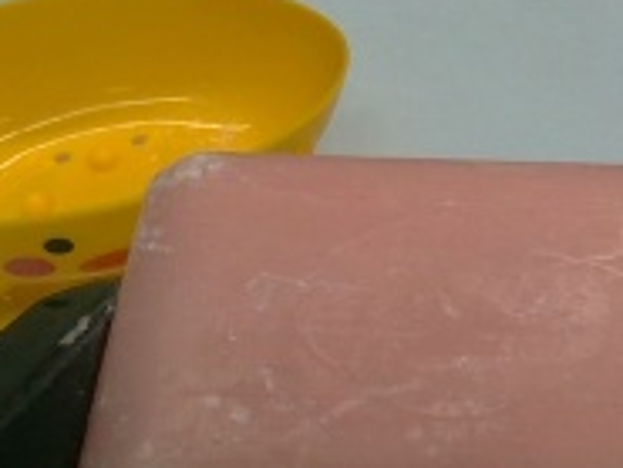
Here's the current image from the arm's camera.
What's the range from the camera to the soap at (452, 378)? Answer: The camera is 72 mm from the soap at (452, 378).
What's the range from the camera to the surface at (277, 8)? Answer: The camera is 191 mm from the surface at (277, 8).
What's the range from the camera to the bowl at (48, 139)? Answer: The camera is 200 mm from the bowl at (48, 139).
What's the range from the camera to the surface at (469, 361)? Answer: The camera is 73 mm from the surface at (469, 361).
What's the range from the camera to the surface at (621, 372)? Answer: The camera is 72 mm from the surface at (621, 372).
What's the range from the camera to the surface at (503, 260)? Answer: The camera is 80 mm from the surface at (503, 260).
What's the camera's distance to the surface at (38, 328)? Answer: Approximately 80 mm.
